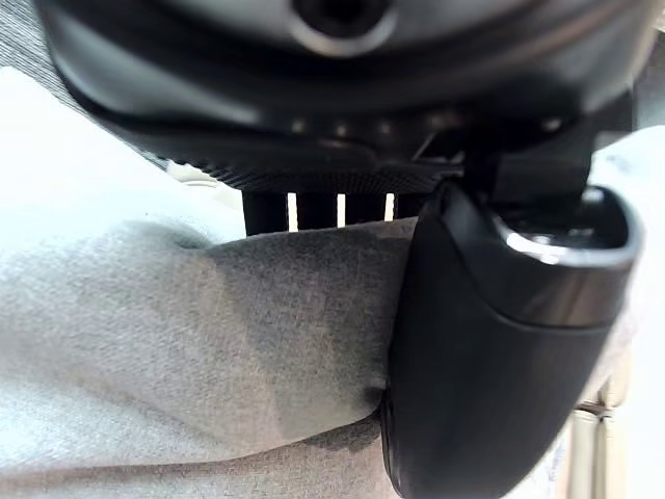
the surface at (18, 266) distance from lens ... 62 mm
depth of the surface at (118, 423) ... 67 mm
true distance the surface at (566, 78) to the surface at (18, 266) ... 104 mm
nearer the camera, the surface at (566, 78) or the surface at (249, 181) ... the surface at (566, 78)
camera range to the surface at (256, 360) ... 65 mm
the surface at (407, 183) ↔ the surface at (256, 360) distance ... 51 mm
